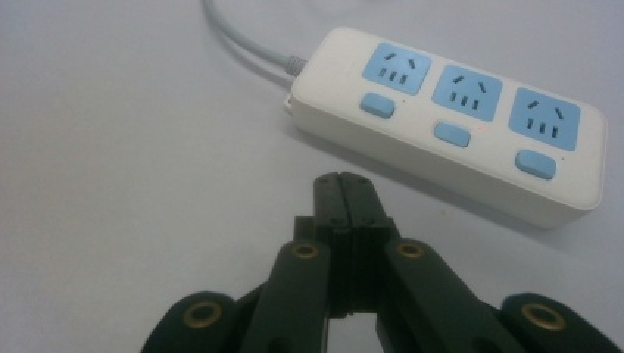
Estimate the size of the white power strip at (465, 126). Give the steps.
Real size: about 16.4 cm
Edge pixels: (307, 63), (602, 181)
Apparent size = sqrt((602 - 307)^2 + (181 - 63)^2) = 318 px
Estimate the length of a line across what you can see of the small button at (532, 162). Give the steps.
Real size: about 1.9 cm
Edge pixels: (516, 157), (555, 170)
Apparent size = sqrt((555 - 516)^2 + (170 - 157)^2) = 41 px
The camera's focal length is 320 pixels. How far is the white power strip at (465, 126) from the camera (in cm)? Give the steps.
Depth = focal length * real size / apparent size = 320 * 16.4 / 318 = 16.5 cm
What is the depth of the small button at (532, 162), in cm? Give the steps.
Depth = focal length * real size / apparent size = 320 * 1.9 / 41 = 14.8 cm
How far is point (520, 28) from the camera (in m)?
0.249
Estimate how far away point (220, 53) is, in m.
0.236
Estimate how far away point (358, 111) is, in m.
0.174
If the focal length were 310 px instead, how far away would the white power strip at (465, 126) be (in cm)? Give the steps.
Depth = focal length * real size / apparent size = 310 * 16.4 / 318 = 16.0 cm
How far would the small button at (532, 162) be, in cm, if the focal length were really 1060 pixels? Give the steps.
Depth = focal length * real size / apparent size = 1060 * 1.9 / 41 = 49.1 cm
